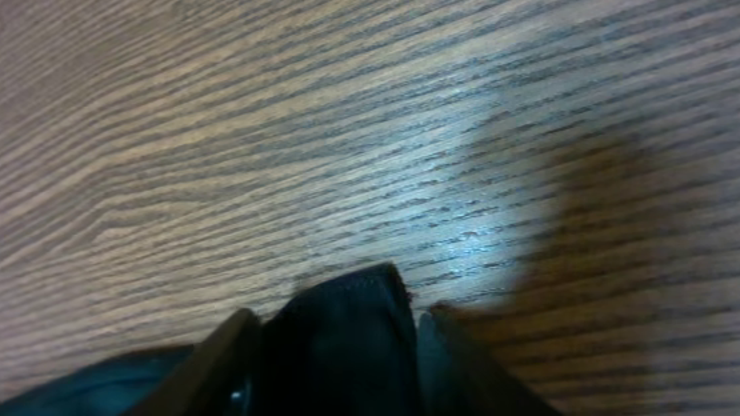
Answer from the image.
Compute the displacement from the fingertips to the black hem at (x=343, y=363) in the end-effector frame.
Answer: Right: 0.1 centimeters; down: 1.6 centimeters; forward: 0.6 centimeters
